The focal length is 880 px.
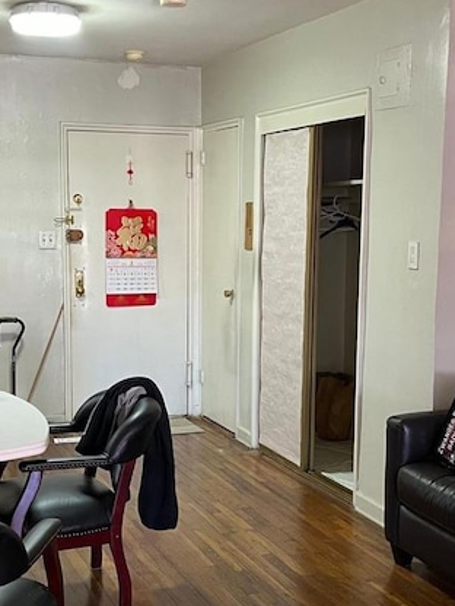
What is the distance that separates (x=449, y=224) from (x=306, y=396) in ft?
5.13

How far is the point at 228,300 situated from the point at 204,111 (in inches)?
52.6

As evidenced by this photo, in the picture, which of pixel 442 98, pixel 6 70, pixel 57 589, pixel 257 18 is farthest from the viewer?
pixel 6 70

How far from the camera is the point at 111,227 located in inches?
240

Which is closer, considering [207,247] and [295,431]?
[295,431]

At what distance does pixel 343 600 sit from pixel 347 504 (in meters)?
1.15

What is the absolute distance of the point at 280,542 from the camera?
13.3 feet

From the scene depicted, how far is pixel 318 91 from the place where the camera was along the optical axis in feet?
15.5

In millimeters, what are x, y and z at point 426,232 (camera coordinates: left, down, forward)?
(-880, -308, 3947)

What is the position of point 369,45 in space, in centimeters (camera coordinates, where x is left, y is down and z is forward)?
(-68, -122, 428)

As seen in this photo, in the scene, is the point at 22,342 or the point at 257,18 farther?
the point at 22,342

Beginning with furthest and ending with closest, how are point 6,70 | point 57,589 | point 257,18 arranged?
point 6,70 > point 257,18 > point 57,589

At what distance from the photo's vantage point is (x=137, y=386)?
349 centimetres

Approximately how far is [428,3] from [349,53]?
24.5 inches

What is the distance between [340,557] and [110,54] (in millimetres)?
3527

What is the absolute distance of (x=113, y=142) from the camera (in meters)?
6.06

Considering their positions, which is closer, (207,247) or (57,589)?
(57,589)

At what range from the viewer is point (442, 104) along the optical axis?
12.5 feet

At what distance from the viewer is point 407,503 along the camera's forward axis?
3655 mm

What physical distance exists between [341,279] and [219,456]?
149 centimetres

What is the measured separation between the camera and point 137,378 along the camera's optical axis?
3.48 metres

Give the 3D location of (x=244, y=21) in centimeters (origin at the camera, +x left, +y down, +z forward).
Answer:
(-9, -148, 471)

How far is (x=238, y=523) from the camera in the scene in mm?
4289
